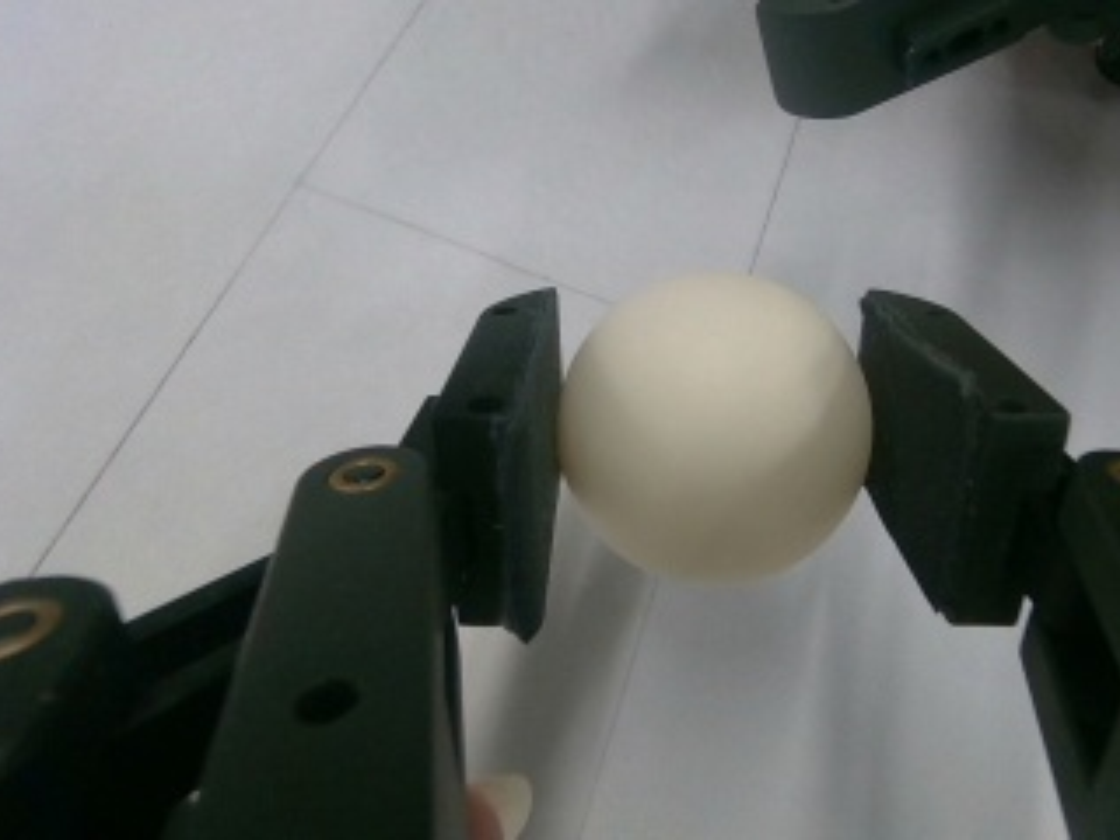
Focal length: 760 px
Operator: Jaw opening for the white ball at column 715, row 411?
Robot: Close to 3.5 centimeters.
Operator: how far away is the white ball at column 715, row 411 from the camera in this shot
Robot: It's roughly 7.5 centimeters from the lens.
